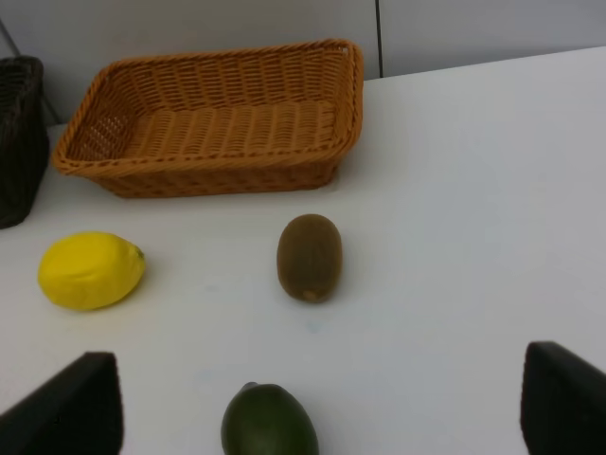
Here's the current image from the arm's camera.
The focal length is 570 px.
In camera coordinates, the lemon seen at <90, 271> has a depth of 45 cm.
If you compare the kiwi seen at <309, 257> and the green fruit seen at <270, 421>, the one nearest the gripper jaws is the green fruit.
The horizontal offset in the image from the tool tip to the lemon seen at <90, 271> is 17 cm to the left.
